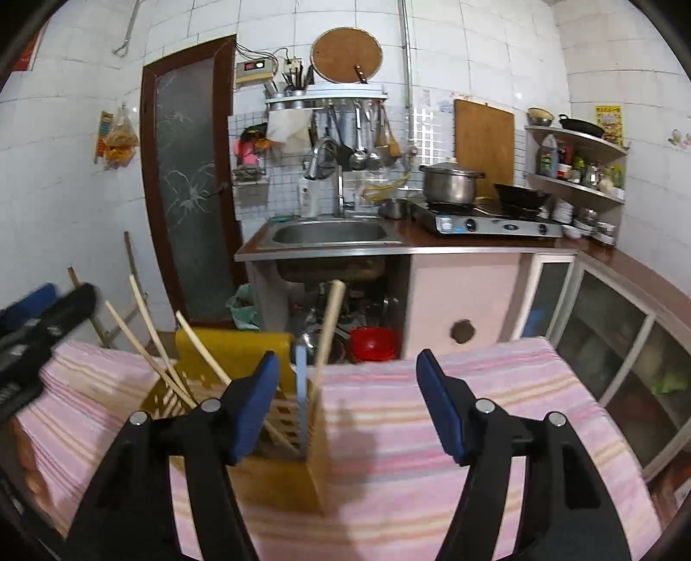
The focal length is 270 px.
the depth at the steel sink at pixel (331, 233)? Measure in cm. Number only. 106.8
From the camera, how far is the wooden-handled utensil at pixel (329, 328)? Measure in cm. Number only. 17.5
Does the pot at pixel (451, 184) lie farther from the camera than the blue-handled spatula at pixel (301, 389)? yes
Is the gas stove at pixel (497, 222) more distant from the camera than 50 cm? yes
